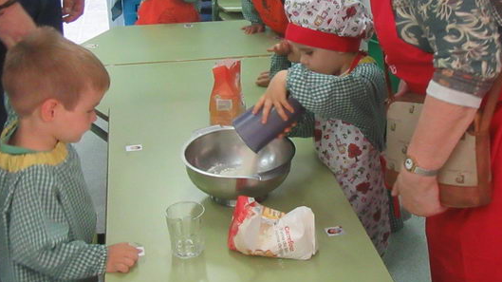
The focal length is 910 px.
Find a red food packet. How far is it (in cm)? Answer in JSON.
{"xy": [226, 92], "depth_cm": 230.5}
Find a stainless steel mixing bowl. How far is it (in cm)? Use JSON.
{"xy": [231, 156], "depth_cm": 208.4}
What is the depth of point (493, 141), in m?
1.694
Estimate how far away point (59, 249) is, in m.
1.738
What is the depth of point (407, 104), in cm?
178.9
